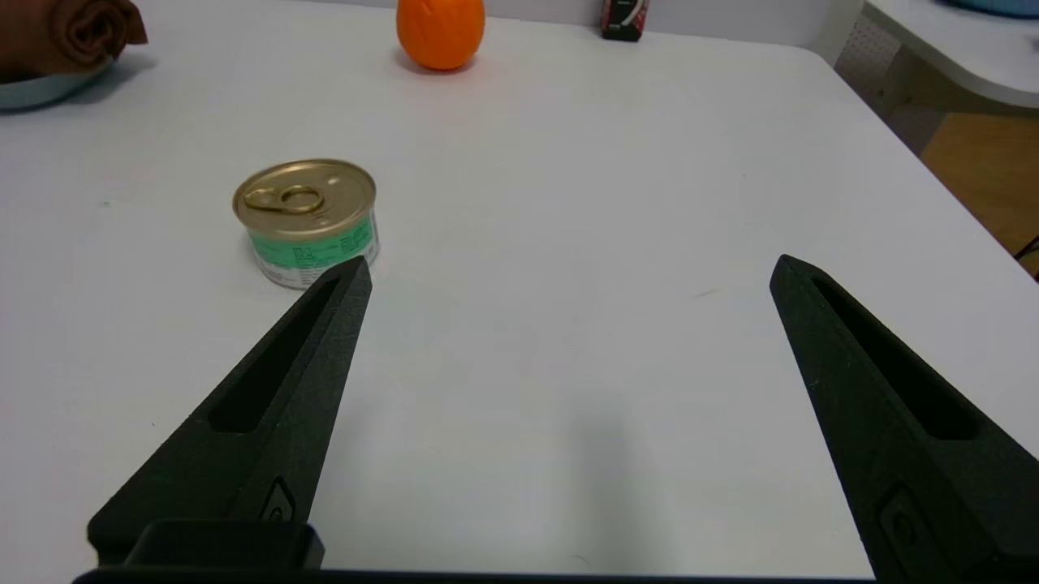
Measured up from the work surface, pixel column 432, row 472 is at 0.0 cm.
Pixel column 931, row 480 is 12.7 cm above the work surface.
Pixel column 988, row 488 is 13.0 cm above the work surface.
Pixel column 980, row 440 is 12.9 cm above the work surface.
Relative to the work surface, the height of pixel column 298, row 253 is 2.5 cm.
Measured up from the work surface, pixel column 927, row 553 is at 12.0 cm.
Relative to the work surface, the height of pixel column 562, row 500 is 0.0 cm.
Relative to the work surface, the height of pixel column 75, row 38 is 4.5 cm.
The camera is 18.8 cm above the work surface.
